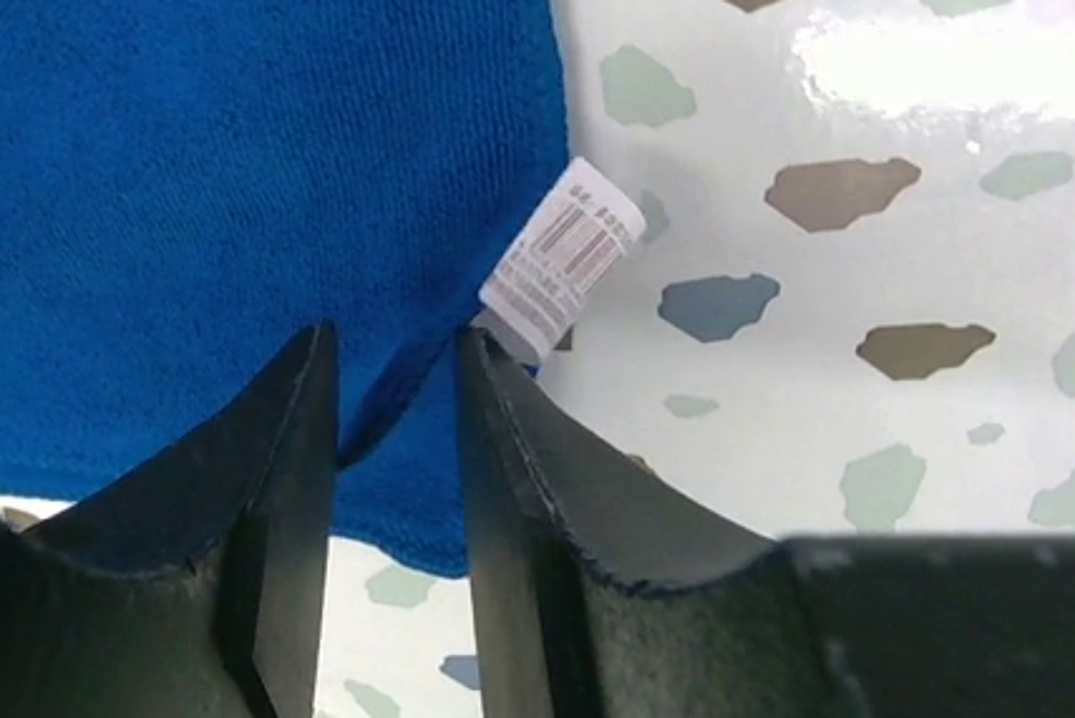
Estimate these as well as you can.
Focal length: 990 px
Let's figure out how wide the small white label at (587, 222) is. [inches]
0.6 inches.
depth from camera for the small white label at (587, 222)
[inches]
5.9 inches.
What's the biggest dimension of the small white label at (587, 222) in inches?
1.1 inches.
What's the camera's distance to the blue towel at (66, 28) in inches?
6.3 inches.
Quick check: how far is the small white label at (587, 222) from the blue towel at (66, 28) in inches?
3.5 inches.
